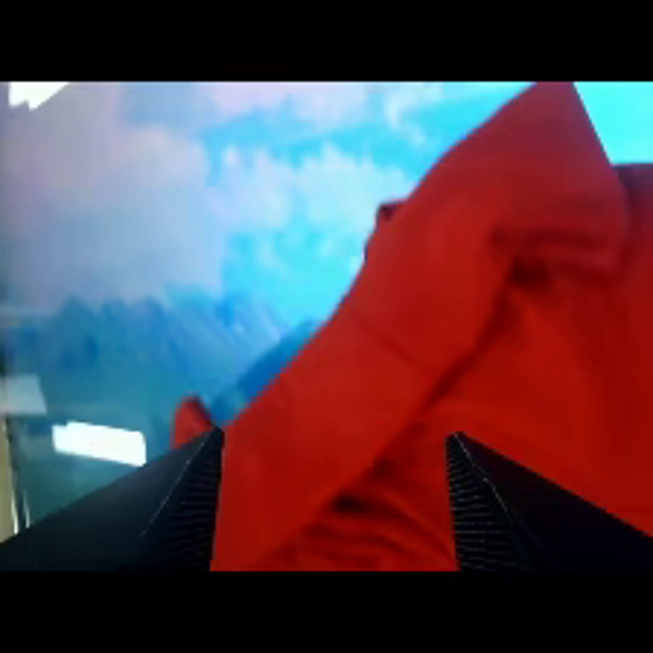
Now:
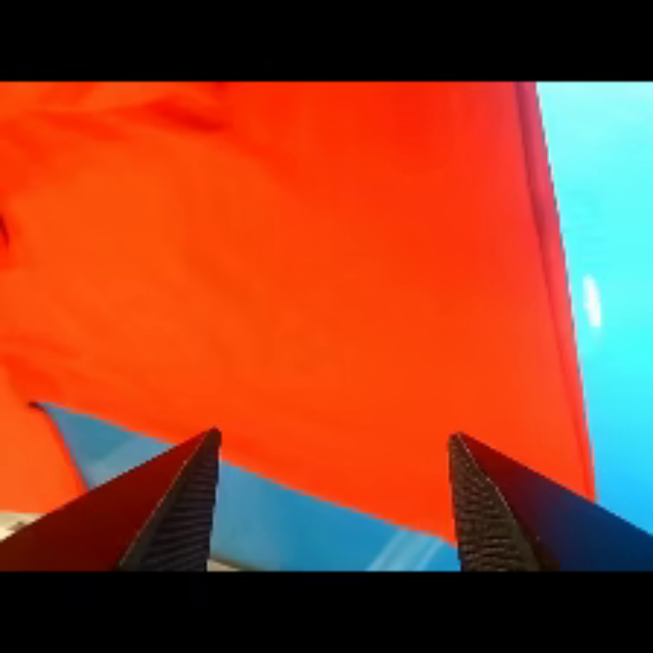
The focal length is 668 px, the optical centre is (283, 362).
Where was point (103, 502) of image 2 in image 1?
on the gripper
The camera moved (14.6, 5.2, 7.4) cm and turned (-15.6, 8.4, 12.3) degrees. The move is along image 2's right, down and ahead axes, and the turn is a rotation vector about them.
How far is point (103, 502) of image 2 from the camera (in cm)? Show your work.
In image 1: it moves with the camera, so can't triangulate
Depth ~ 12.8 cm
